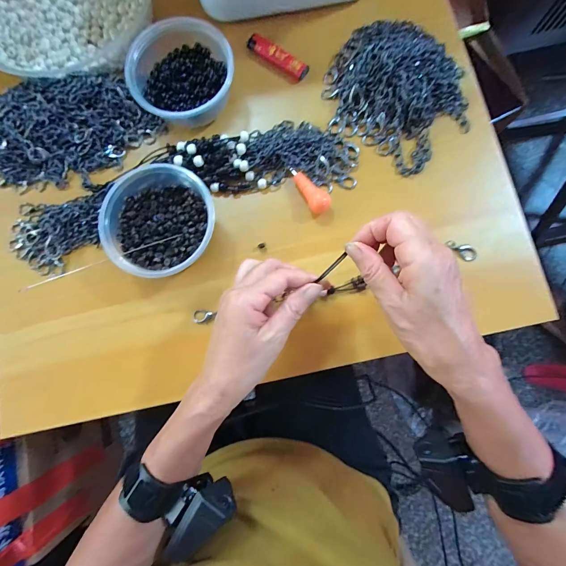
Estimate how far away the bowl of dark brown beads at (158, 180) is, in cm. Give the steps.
Edge pixels: (98, 220), (215, 220)
True size ≈ 12.2 cm
Size in the image = 215 − 98 = 117 px
Focal length ≈ 300 px
Distance from the camera = focal length × true size ÷ size in the image = 300 × 12.2 ÷ 117 = 31.3 cm
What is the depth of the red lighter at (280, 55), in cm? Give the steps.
Edge pixels: (248, 39), (305, 75)
True size ≈ 8.1 cm
Size in the image = √((305 − 248)² + (75 − 39)²) = 67 px
Distance from the camera = focal length × true size ÷ size in the image = 300 × 8.1 ÷ 67 = 36.3 cm
